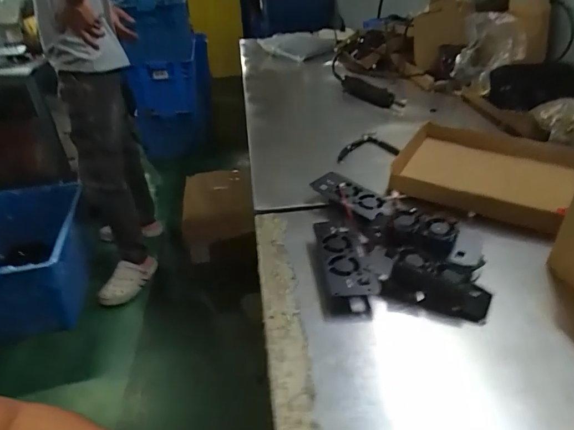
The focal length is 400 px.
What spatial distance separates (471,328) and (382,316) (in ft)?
0.31

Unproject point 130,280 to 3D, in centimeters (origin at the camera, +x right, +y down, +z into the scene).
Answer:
(-63.1, 26.5, 166.2)

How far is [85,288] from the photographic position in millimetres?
1638

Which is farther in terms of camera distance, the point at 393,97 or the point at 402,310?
the point at 393,97

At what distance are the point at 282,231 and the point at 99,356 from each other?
1276mm

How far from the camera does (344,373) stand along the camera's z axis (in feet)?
1.24

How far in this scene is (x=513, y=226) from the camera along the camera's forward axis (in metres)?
0.56

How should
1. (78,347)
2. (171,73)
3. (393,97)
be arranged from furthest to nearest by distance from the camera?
1. (171,73)
2. (78,347)
3. (393,97)

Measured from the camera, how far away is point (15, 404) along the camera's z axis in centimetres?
33.8

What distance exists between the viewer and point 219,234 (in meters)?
1.78

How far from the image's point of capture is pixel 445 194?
596 millimetres

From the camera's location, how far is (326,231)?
53.9 centimetres

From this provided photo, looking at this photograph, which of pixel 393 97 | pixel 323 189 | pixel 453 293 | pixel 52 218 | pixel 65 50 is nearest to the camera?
pixel 453 293

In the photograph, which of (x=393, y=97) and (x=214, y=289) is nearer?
(x=393, y=97)

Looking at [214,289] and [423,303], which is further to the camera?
[214,289]

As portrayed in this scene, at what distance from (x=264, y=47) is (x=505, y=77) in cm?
90.4

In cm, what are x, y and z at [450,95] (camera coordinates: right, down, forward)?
(45.2, -33.2, 110.1)

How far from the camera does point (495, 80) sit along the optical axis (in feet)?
3.11

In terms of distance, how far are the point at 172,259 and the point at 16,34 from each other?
1.24 meters

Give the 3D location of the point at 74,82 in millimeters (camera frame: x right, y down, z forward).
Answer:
(-695, -433, 1351)

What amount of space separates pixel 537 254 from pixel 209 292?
131.0cm

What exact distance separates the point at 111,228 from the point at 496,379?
1.76 meters

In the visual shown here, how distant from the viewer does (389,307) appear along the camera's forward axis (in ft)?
1.49
